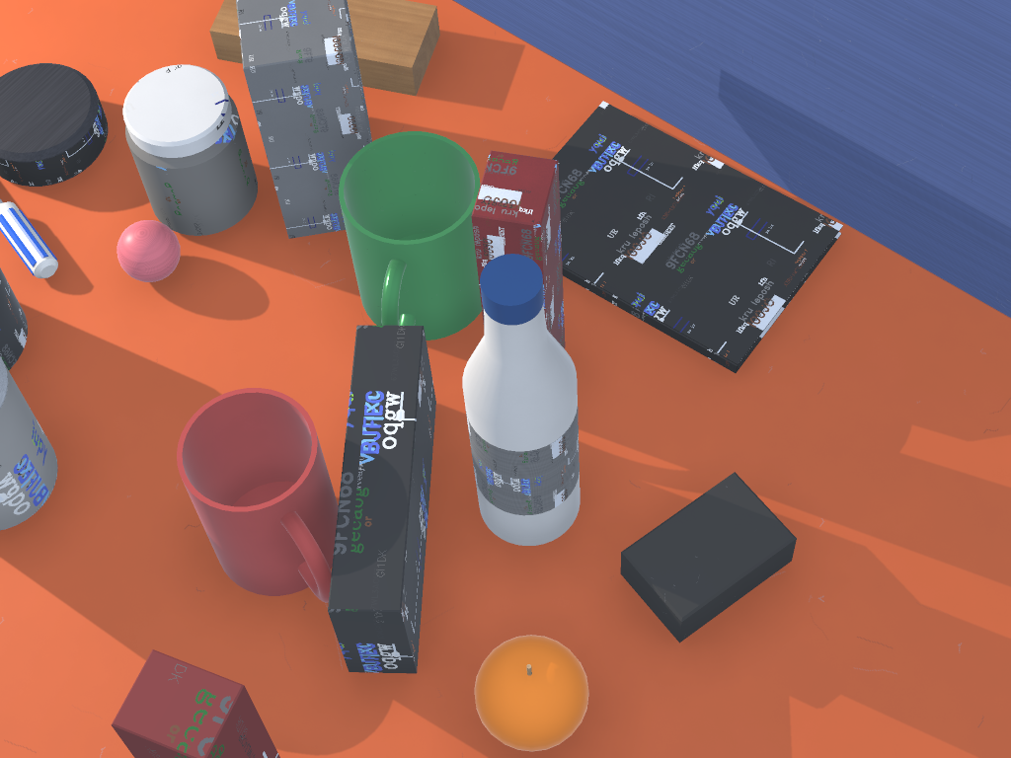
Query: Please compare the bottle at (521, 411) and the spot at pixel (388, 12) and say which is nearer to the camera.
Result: the bottle at (521, 411)
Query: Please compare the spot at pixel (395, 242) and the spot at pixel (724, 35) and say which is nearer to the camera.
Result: the spot at pixel (395, 242)
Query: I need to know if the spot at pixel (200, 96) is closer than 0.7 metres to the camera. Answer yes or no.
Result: no
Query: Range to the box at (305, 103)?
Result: 1.008 metres
